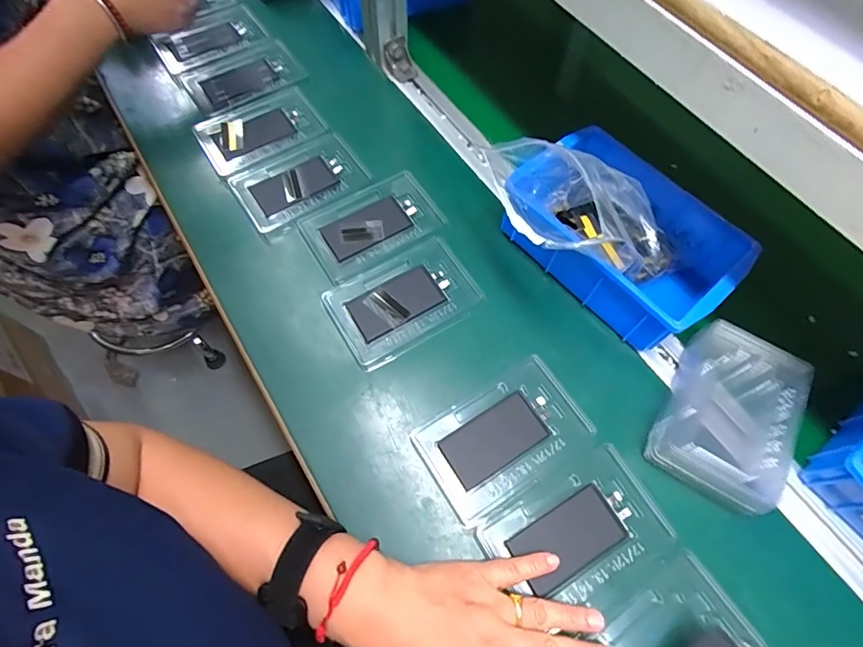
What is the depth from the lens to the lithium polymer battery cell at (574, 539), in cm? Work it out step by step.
Opposite edges: (527, 583), (619, 518)
Real size across the line of sight ≈ 8.4 cm
Apparent size = √((619 − 527)² + (583 − 518)²) = 113 px
Focal length ≈ 470 px
Distance from the camera = focal length × real size / apparent size = 470 × 8.4 / 113 = 34.9 cm
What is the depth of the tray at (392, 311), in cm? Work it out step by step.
Opposite edges: (343, 339), (464, 268)
Real size across the line of sight ≈ 13.1 cm
Apparent size = √((464 − 343)² + (339 − 268)²) = 140 px
Distance from the camera = focal length × real size / apparent size = 470 × 13.1 / 140 = 44.0 cm
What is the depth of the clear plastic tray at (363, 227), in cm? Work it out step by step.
Opposite edges: (313, 255), (427, 195)
Real size across the line of sight ≈ 12.9 cm
Apparent size = √((427 − 313)² + (255 − 195)²) = 129 px
Distance from the camera = focal length × real size / apparent size = 470 × 12.9 / 129 = 47.0 cm
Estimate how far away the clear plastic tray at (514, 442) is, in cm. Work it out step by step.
Opposite edges: (436, 483), (571, 398)
Real size across the line of sight ≈ 13.0 cm
Apparent size = √((571 − 436)² + (483 − 398)²) = 160 px
Distance from the camera = focal length × real size / apparent size = 470 × 13.0 / 160 = 38.2 cm
